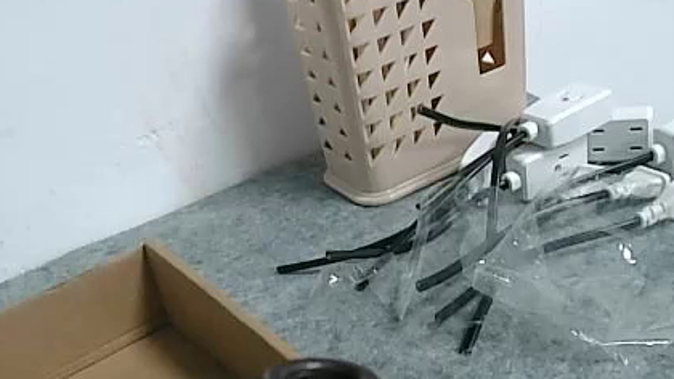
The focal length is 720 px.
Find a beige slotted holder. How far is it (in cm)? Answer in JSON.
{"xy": [387, 31], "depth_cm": 41.0}
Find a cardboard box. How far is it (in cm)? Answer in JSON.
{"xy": [119, 350], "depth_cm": 35.8}
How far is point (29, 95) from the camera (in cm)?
42.9
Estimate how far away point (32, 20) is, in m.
0.42
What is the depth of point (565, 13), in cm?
65.2
